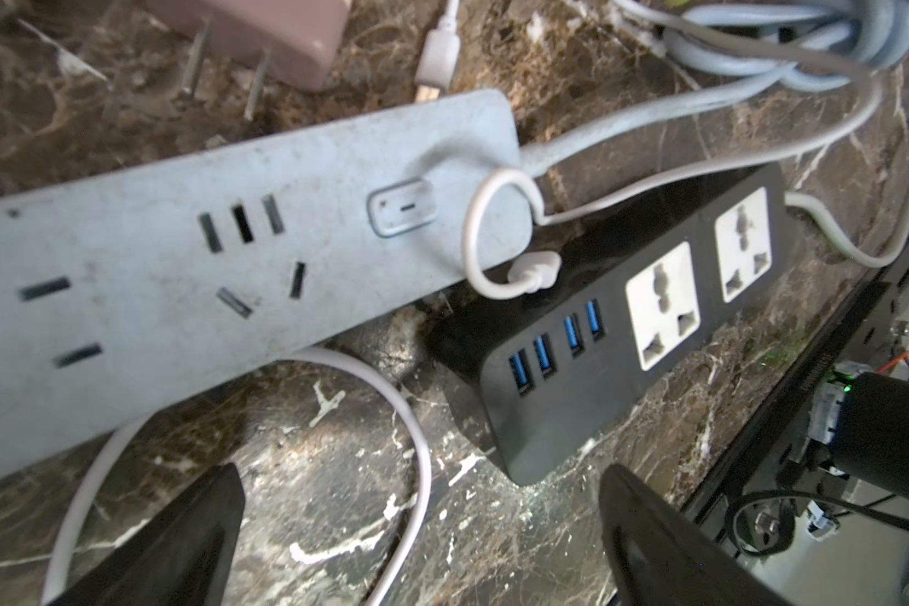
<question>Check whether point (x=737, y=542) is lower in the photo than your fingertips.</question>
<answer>Yes.</answer>
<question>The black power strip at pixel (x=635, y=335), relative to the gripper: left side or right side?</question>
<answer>Right, judging by the image.</answer>
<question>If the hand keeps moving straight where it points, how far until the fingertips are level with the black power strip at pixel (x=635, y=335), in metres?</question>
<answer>About 0.042 m along the axis.</answer>
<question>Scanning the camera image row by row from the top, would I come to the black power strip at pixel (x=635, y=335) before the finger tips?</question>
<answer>Yes.</answer>
